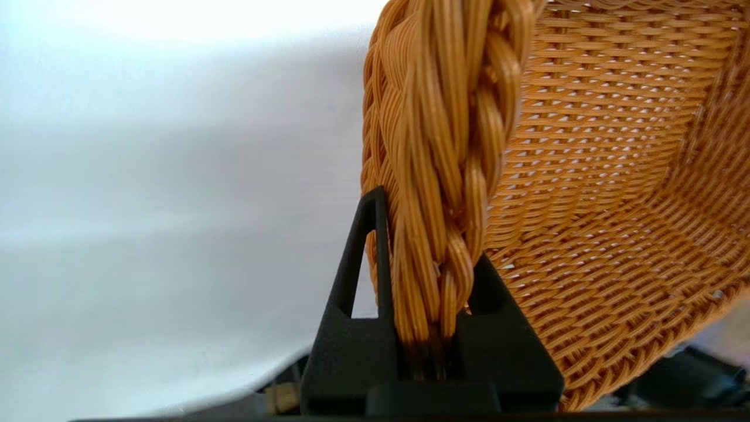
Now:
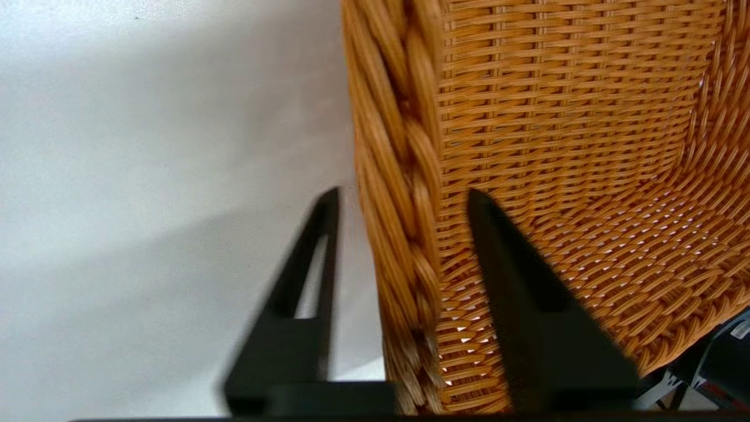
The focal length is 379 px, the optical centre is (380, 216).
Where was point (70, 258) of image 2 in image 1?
[193, 92]
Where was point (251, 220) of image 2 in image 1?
[302, 105]
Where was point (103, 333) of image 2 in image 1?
[193, 153]
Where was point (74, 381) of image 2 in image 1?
[165, 183]
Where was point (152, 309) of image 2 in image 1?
[227, 147]
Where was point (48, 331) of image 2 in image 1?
[164, 138]
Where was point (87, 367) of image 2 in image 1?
[176, 176]
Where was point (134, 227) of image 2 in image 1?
[234, 84]
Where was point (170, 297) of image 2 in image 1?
[240, 142]
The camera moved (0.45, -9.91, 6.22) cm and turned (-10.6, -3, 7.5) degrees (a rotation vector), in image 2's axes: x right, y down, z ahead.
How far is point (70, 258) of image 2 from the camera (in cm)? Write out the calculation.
Same point in image 1: (193, 92)
Lens distortion: small
Without the rotation = (193, 92) rotated by (10.6, 3, -7.5) degrees = (184, 40)
Parallax in y = 40 − 258 = -218 px
Pixels from centre = 40 − 216 = -176 px
Depth = (focal length × move down − pixels from centre × move ahead) ÷ parallax = (379 × (-9.91) − (-176) × 6.22) ÷ (-218) = (-3755.89 − (-1094.72)) ÷ (-218) = -2661.17 ÷ (-218) = 12.2 cm
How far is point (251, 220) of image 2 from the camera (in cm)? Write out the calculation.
Same point in image 1: (302, 105)
Lens distortion: small
Without the rotation = (302, 105) rotated by (10.6, 3, -7.5) degrees = (298, 36)
Parallax in y = 36 − 220 = -184 px
Pixels from centre = 36 − 216 = -180 px
Depth = (focal length × move down − pixels from centre × move ahead) ÷ parallax = (379 × (-9.91) − (-180) × 6.22) ÷ (-184) = (-3755.89 − (-1119.6)) ÷ (-184) = -2636.29 ÷ (-184) = 14.3 cm
